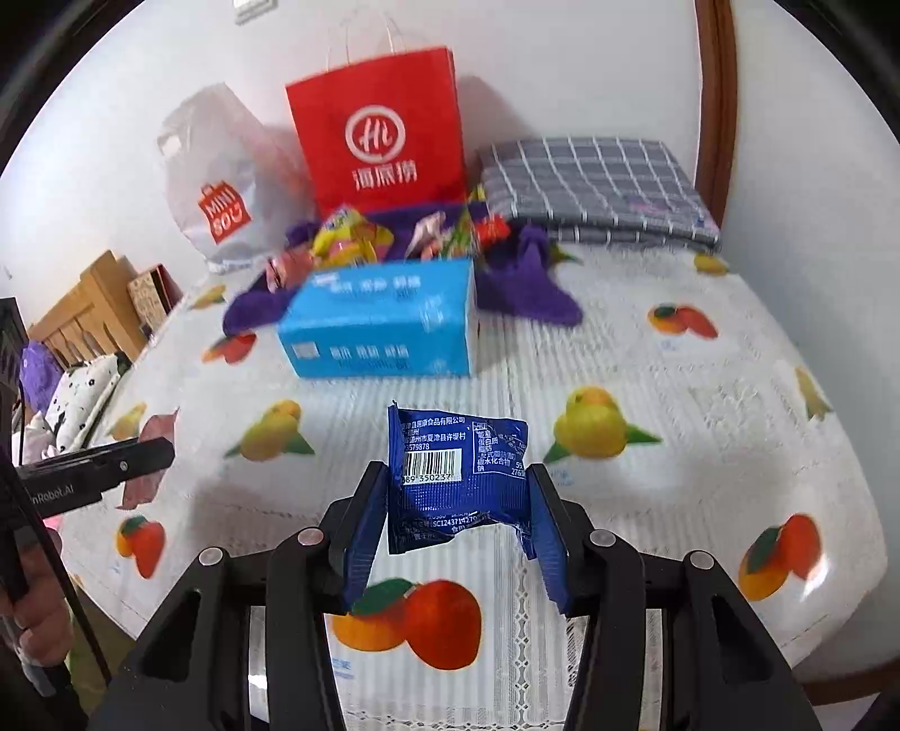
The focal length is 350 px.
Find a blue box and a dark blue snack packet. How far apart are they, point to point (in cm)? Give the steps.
Blue box: pixel (404, 318), depth ≈ 23.7 cm
Dark blue snack packet: pixel (457, 470), depth ≈ 10.8 cm
Offset across the image ≈ 8.1 cm
Depth offset = 23.7 - 10.8 = 12.9 cm
Distance = sqrt(offset across the image^2 + depth offset^2) = sqrt(8.1^2 + 12.9^2) = 15.2 cm
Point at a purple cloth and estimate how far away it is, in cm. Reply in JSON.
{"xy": [517, 285], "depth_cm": 29.8}
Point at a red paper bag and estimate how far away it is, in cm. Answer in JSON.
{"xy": [379, 127], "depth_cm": 36.7}
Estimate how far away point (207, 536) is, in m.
0.190
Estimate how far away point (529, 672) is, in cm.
13.0
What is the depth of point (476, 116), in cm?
44.5
